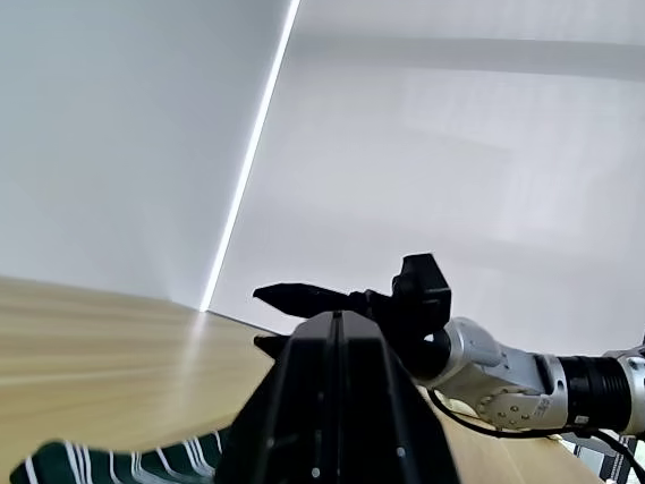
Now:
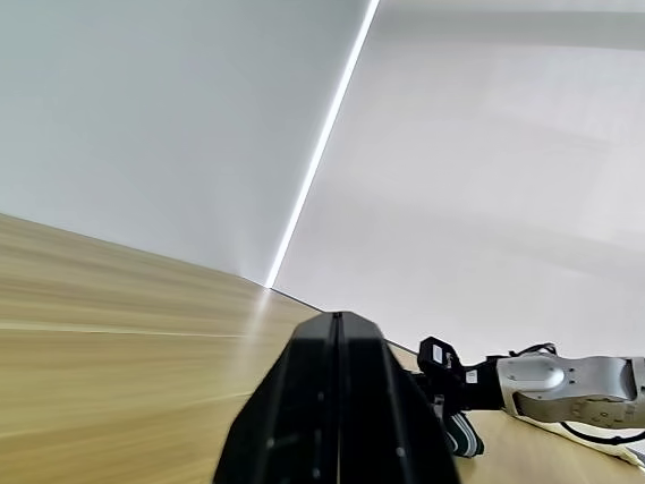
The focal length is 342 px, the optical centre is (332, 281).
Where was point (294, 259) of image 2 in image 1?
[229, 277]
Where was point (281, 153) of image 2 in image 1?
[206, 171]
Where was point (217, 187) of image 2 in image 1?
[136, 209]
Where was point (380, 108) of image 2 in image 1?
[304, 124]
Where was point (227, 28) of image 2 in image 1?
[135, 45]
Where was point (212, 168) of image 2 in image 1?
[129, 190]
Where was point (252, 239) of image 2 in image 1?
[181, 261]
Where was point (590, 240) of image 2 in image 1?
[500, 242]
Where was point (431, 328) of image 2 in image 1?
hidden
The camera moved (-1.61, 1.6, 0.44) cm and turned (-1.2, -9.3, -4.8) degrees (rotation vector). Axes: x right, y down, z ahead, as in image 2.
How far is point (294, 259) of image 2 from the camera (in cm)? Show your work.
Same point in image 1: (229, 277)
Lens distortion: small
Corrected for the turn = (229, 277) rotated by (1.2, 9.3, 4.8) degrees = (288, 264)
Shift in x = 288 - 294 = -6 px, too small to triangulate
Estimated depth ~ 98.8 cm
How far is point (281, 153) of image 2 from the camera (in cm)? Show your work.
Same point in image 1: (206, 171)
Lens distortion: small
Corrected for the turn = (206, 171) rotated by (1.2, 9.3, 4.8) degrees = (275, 160)
Shift in y = 160 - 153 = 7 px, too small to triangulate
Estimated depth ~ 89.4 cm
